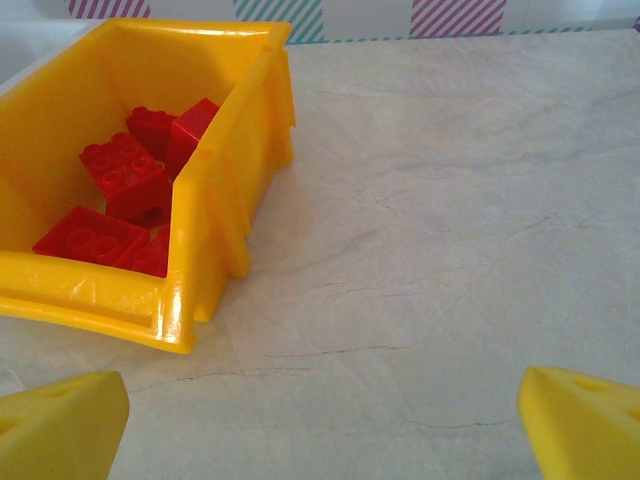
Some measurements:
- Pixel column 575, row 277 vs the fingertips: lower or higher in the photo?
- higher
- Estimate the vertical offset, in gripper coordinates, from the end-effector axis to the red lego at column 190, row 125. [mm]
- 33 mm up
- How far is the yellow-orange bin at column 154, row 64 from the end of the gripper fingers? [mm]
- 240 mm
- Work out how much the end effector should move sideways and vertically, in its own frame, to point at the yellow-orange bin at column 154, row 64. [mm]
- 106 mm left, 64 mm up
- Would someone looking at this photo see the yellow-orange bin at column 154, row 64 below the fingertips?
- no
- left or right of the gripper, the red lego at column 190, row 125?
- left
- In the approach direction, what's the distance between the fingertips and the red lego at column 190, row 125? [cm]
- 16.1 cm
